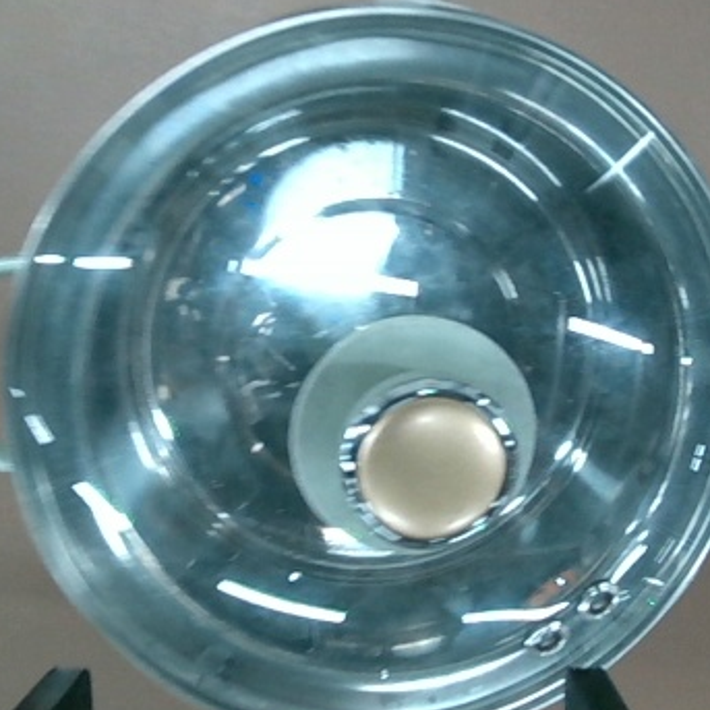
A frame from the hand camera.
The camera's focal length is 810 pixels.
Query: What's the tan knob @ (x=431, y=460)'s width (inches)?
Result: 1.5 inches wide.
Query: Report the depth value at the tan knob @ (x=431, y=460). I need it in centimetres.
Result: The tan knob @ (x=431, y=460) sits about 20.5 centimetres away.
